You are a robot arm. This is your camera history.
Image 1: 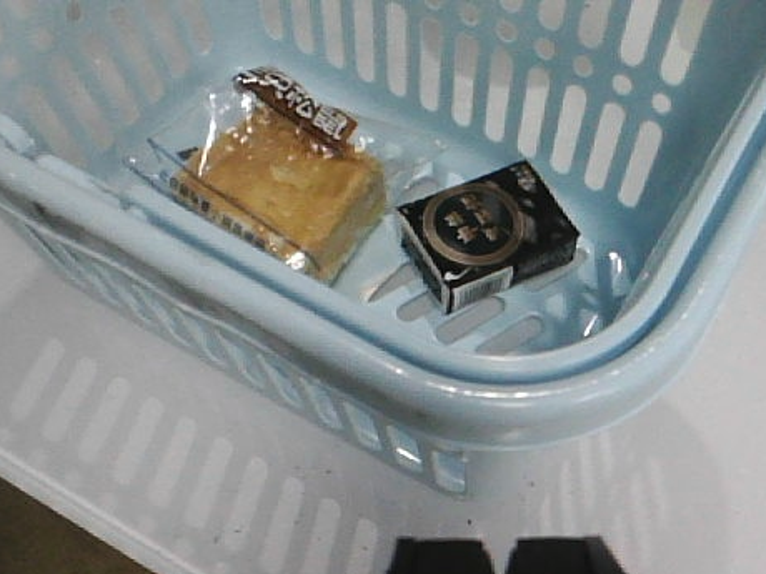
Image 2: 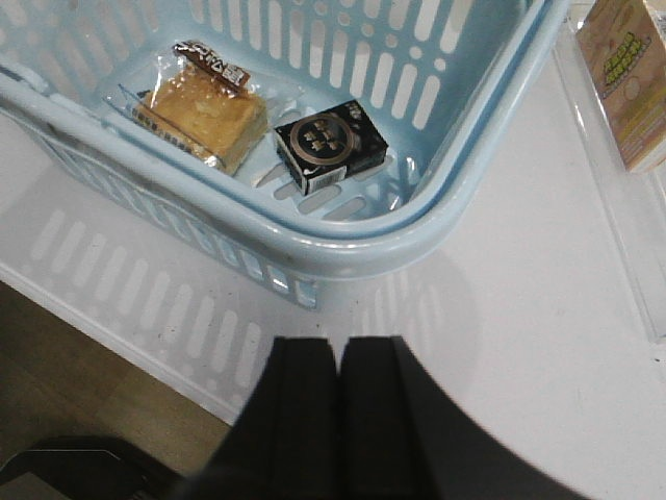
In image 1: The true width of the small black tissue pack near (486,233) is 3.1 inches.
